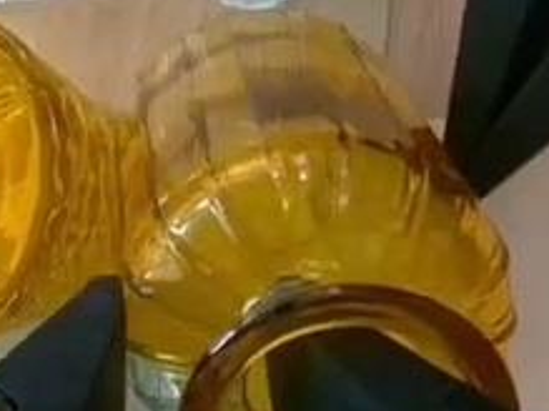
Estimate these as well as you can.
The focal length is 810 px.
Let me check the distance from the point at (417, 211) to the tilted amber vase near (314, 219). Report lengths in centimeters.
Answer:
1.4 cm
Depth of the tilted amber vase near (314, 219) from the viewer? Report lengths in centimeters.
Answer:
10.6 cm
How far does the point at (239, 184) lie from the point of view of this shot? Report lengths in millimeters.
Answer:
105 mm
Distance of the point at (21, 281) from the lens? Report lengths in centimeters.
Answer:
15.0 cm
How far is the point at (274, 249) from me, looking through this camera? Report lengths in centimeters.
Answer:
10.6 cm
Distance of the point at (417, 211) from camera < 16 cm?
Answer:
yes
